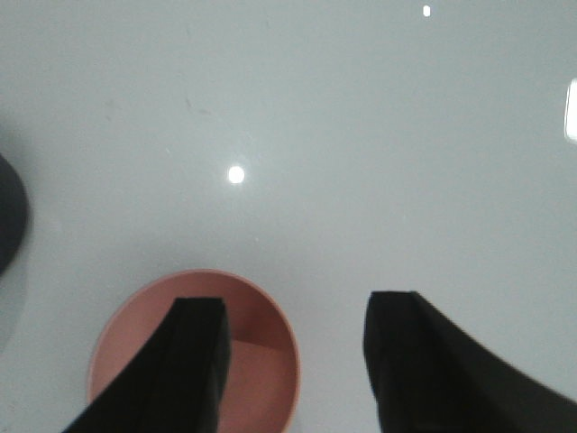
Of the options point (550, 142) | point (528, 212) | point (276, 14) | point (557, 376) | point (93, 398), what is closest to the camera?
point (93, 398)

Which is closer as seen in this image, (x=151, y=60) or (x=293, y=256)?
(x=293, y=256)

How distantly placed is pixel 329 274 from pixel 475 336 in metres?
0.129

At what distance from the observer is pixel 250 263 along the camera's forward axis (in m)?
0.380

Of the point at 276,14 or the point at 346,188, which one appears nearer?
the point at 346,188

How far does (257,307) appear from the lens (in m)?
0.318

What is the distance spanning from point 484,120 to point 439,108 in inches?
1.89

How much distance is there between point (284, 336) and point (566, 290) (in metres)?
0.261

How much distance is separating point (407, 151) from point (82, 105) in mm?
331

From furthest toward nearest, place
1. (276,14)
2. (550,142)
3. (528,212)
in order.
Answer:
(276,14) > (550,142) > (528,212)

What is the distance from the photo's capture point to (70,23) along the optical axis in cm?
49.9

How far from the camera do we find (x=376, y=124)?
1.516ft

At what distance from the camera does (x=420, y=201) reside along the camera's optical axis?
0.423 metres

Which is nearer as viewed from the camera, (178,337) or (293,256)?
(178,337)

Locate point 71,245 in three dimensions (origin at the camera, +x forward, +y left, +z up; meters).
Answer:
(0.380, 0.182, -0.034)

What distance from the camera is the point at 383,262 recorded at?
1.288 ft

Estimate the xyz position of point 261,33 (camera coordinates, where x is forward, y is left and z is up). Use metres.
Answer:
(0.510, 0.028, 0.197)

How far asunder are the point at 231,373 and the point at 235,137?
0.736 ft

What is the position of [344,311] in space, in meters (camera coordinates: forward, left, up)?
(0.371, -0.049, -0.088)

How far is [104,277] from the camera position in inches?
14.52

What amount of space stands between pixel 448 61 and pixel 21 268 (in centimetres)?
47.7

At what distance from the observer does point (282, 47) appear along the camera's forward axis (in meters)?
0.503

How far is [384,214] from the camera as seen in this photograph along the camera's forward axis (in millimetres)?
414
